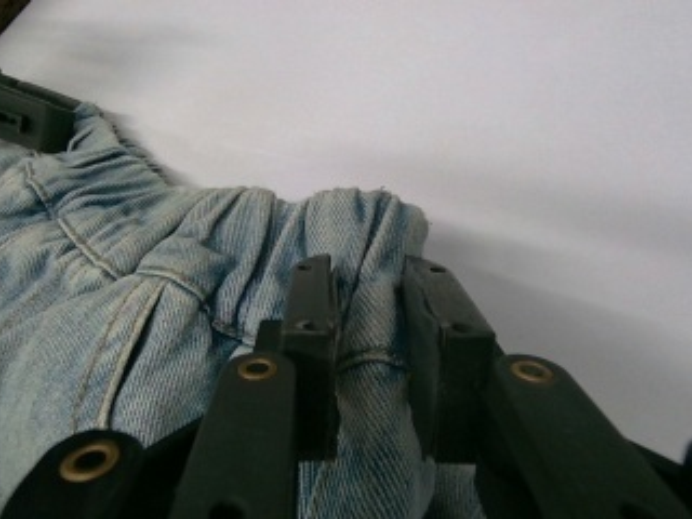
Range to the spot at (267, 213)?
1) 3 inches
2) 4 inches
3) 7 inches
3) 7 inches
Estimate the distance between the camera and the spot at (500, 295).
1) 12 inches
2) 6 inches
2) 6 inches
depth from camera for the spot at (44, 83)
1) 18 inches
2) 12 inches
2) 12 inches
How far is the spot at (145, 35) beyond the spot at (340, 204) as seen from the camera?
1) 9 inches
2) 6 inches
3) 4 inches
2) 6 inches
